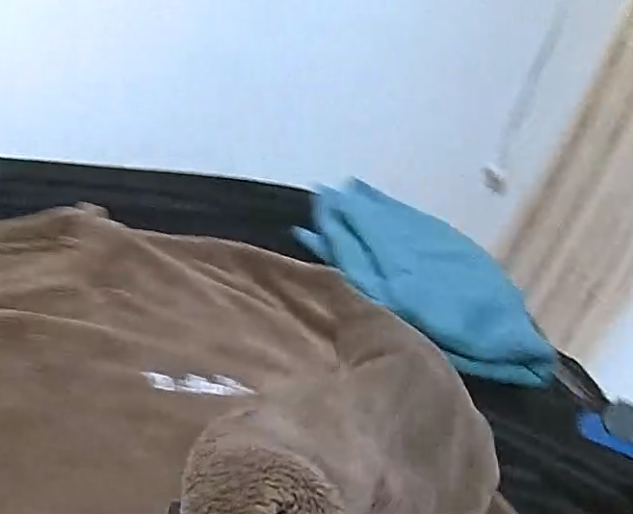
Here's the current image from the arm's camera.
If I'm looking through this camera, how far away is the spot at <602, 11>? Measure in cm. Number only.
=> 130.0
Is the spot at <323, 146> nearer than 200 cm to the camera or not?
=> Yes
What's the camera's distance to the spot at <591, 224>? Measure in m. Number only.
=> 1.295
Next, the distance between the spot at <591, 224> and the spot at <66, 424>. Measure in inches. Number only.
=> 51.1
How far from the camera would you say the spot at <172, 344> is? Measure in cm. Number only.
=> 36.9
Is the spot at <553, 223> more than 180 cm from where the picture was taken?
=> No
